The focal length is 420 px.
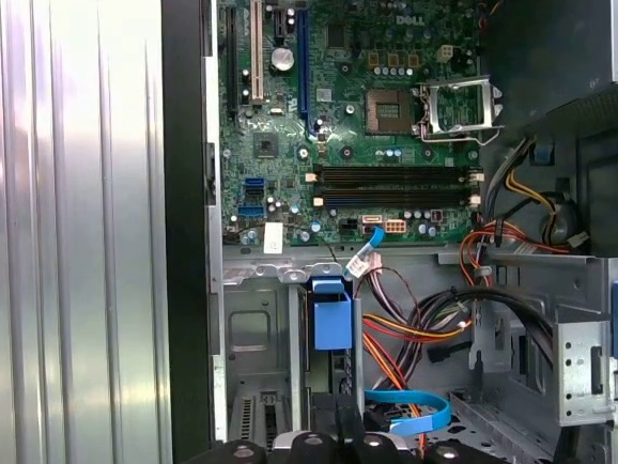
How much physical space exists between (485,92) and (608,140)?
0.12 m

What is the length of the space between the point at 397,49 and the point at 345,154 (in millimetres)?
107

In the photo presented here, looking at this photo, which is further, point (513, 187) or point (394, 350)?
point (394, 350)

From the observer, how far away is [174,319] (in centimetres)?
20.6

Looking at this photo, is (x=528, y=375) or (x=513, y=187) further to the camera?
(x=528, y=375)

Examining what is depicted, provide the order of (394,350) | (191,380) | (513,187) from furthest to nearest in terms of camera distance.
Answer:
(394,350), (513,187), (191,380)

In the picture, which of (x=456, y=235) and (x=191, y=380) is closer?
(x=191, y=380)

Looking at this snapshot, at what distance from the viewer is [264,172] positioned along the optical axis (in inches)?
14.52

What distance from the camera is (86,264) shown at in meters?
0.37

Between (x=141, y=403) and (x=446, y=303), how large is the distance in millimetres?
279

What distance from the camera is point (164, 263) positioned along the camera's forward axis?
375 millimetres

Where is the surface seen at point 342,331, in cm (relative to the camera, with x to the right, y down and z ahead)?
(1.9, 5.5, 23.1)

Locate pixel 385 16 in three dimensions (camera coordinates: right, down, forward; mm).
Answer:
(69, -194, 385)

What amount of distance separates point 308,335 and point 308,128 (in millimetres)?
203

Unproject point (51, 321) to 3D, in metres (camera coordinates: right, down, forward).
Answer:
(-0.224, 0.078, 0.363)

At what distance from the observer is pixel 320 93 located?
1.235 ft

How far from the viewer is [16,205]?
0.36 m

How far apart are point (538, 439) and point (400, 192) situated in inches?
8.70

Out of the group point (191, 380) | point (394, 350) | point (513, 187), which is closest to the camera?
point (191, 380)

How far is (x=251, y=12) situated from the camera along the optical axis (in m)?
0.36

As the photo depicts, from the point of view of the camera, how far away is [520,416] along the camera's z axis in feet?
1.09

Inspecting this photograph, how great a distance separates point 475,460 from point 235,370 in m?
0.30

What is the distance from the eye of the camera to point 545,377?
11.82 inches
